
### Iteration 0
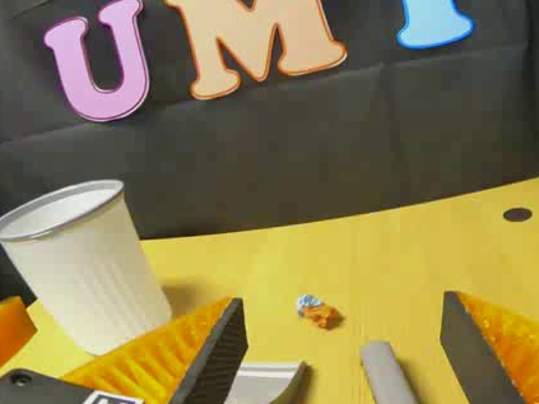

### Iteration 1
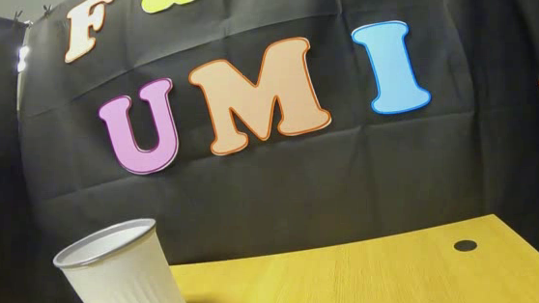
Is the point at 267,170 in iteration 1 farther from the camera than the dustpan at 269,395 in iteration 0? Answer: yep
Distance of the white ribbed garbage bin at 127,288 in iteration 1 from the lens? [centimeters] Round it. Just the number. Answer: 41

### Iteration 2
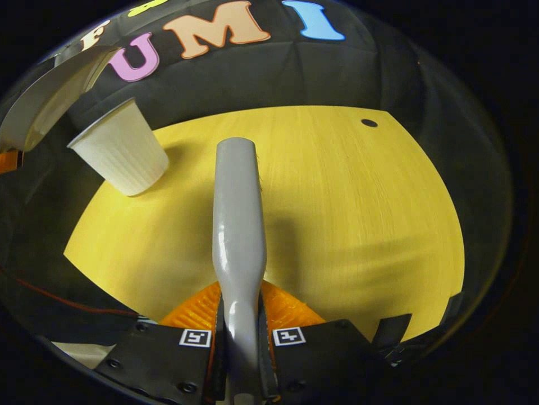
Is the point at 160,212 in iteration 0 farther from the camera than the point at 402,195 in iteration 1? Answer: yep

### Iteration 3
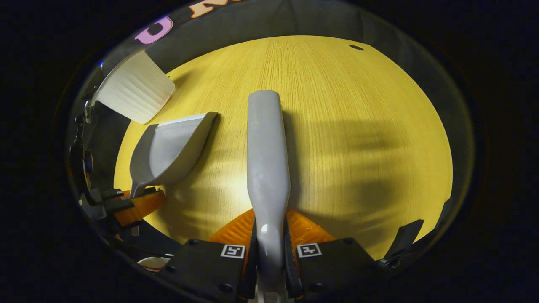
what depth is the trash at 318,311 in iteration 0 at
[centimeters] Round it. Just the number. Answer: 51
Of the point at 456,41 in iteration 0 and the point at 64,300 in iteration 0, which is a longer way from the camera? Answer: point at 456,41 in iteration 0
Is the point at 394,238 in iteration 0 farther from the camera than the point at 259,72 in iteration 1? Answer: nope
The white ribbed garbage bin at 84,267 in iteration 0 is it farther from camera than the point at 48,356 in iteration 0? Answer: nope
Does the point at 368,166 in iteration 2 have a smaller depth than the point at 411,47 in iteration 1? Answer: yep
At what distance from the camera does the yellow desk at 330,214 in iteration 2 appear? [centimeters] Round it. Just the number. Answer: 27
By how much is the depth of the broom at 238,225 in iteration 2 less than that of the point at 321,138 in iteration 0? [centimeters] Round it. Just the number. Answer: 73
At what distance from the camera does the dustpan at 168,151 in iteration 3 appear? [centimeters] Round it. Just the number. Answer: 20
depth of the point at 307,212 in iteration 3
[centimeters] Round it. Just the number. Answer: 13
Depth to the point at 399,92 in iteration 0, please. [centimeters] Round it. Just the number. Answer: 77
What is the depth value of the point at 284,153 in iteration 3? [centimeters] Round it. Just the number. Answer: 10
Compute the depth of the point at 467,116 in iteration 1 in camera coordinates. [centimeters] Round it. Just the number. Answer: 73
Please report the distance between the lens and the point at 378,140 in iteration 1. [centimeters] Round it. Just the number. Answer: 78
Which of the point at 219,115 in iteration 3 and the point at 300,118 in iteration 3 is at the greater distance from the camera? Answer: point at 219,115 in iteration 3
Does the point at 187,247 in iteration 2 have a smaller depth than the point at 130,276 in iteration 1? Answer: yep
